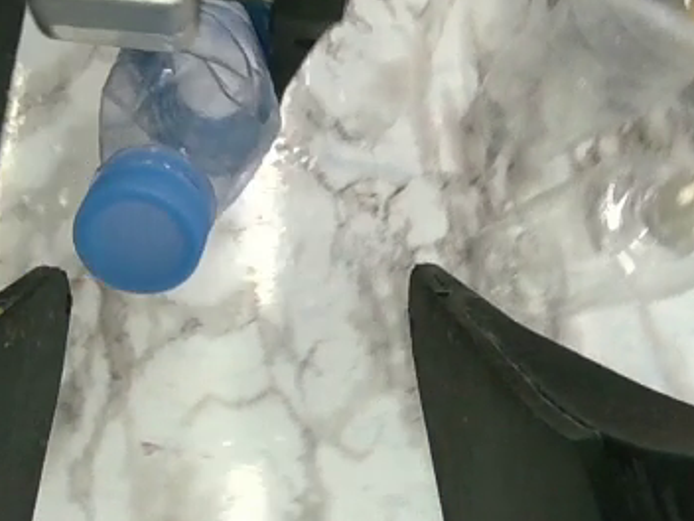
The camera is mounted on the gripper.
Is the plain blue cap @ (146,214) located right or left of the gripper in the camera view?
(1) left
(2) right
(1) left
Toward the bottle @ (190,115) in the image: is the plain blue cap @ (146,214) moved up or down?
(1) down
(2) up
(2) up
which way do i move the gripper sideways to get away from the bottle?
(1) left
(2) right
(2) right
